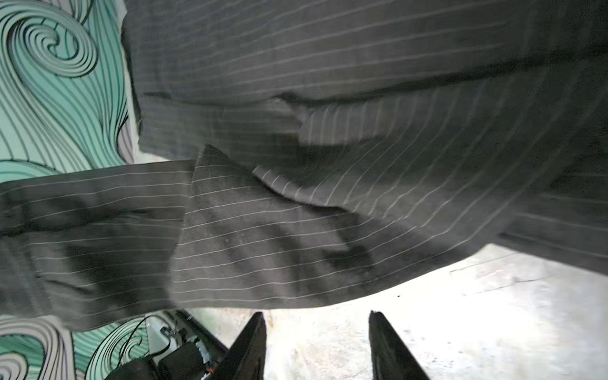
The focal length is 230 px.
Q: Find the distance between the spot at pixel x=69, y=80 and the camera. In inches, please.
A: 19.6 inches
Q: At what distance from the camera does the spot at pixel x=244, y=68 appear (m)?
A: 0.269 meters
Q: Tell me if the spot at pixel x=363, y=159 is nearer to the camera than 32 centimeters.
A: yes
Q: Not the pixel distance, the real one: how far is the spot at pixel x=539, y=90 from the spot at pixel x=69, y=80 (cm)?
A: 73.1 centimeters
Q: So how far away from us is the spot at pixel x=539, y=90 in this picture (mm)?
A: 121 millimeters
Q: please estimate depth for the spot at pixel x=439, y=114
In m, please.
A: 0.151 meters
